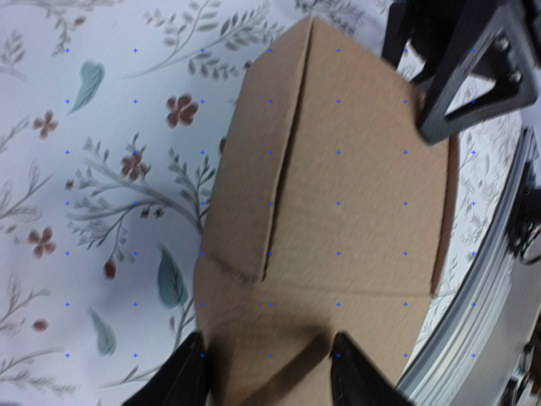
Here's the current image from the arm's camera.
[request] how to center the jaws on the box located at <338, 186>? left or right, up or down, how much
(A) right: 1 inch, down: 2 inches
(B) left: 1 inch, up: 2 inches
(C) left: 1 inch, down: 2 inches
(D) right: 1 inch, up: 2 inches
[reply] D
